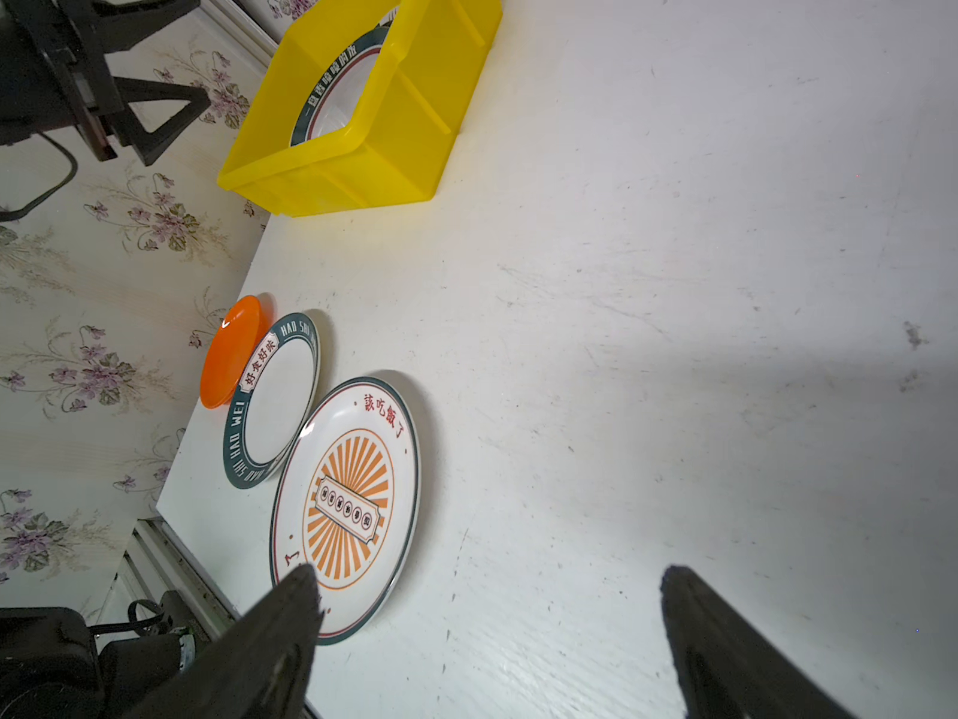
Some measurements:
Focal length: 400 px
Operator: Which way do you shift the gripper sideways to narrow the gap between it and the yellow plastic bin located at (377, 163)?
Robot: left
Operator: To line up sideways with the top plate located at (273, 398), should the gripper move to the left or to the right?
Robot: left
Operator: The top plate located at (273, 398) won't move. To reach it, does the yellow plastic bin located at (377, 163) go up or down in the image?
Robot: down
